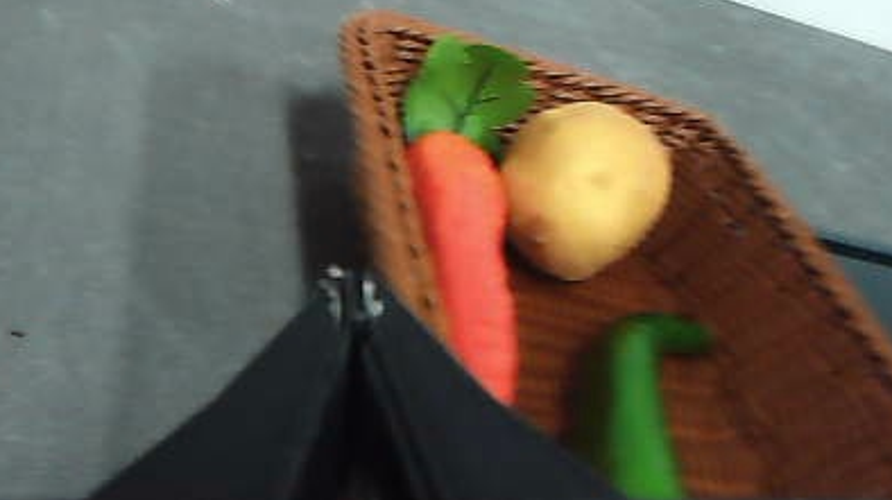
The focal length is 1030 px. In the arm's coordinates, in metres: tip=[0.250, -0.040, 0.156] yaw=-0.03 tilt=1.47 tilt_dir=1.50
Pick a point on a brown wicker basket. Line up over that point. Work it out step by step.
Brown wicker basket: at (791, 324)
Going straight down, the gripper lands: below the image
Gap right in the image ≈ 0.211 m
Gap up in the image ≈ 0.197 m
Image right, in the arm's axes = (cos(yaw), sin(yaw)) = (cos(-0.03), sin(-0.03)) = (1.000, -0.030)
Image up, in the arm's axes = (-sin(yaw), cos(yaw)) = (0.030, 1.000)
Move = gap right × image right + gap up × image up = 0.211 × (1.000, -0.030) + 0.197 × (0.030, 1.000) = (0.217, 0.191) m
Goal = tip + move = (0.250, -0.040) + (0.217, 0.191) = (0.467, 0.151) m
Length of the move = √(0.217² + 0.191²) = 0.289 m
Lined up before moving (within 0.02 m)? 0.289 ≥ 0.02, so no
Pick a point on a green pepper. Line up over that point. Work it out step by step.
Green pepper: at (632, 408)
Going straight down, the gripper lands: below the image
Gap right in the image ≈ 0.129 m
Gap up in the image ≈ 0.129 m
Image right, in the arm's axes = (cos(yaw), sin(yaw)) = (cos(-0.03), sin(-0.03)) = (1.000, -0.030)
Image up, in the arm's axes = (-sin(yaw), cos(yaw)) = (0.030, 1.000)
Move = gap right × image right + gap up × image up = 0.129 × (1.000, -0.030) + 0.129 × (0.030, 1.000) = (0.133, 0.125) m
Goal = tip + move = (0.250, -0.040) + (0.133, 0.125) = (0.383, 0.085) m
Length of the move = √(0.133² + 0.125²) = 0.183 m
Lined up before moving (within 0.02 m)? 0.183 ≥ 0.02, so no
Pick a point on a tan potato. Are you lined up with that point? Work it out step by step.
Tan potato: at (585, 188)
Going straight down, the gripper lands: below the image
Gap right in the image ≈ 0.121 m
Gap up in the image ≈ 0.213 m
Image right, in the arm's axes = (cos(yaw), sin(yaw)) = (cos(-0.03), sin(-0.03)) = (1.000, -0.030)
Image up, in the arm's axes = (-sin(yaw), cos(yaw)) = (0.030, 1.000)
Move = gap right × image right + gap up × image up = 0.121 × (1.000, -0.030) + 0.213 × (0.030, 1.000) = (0.127, 0.209) m
Goal = tip + move = (0.250, -0.040) + (0.127, 0.209) = (0.377, 0.169) m
Length of the move = √(0.127² + 0.209²) = 0.245 m
Lined up (within 0.02 m)? 0.245 ≥ 0.02, so no
